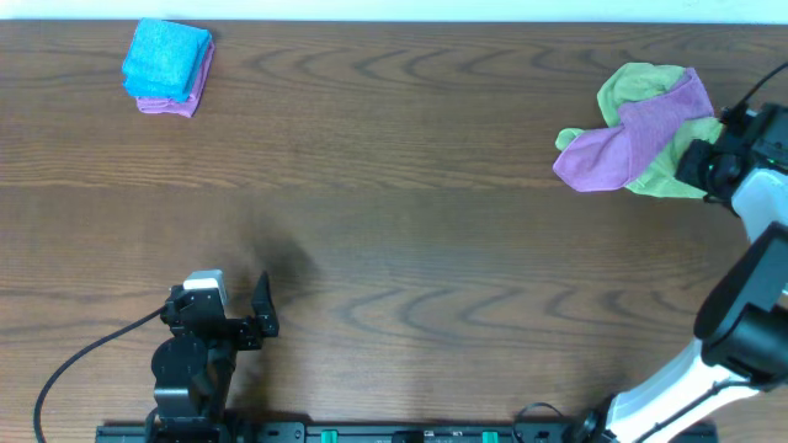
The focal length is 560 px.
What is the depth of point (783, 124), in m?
0.69
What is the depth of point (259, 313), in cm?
72.0
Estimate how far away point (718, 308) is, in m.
0.52
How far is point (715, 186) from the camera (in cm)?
78.6
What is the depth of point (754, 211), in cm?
60.7
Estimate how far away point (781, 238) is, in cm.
48.0
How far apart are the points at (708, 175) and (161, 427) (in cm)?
78.6
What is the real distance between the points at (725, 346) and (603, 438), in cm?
23.3
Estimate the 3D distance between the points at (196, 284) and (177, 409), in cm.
21.9
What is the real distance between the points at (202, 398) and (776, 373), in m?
0.56
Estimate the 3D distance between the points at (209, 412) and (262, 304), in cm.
14.0
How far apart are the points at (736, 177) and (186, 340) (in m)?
0.66
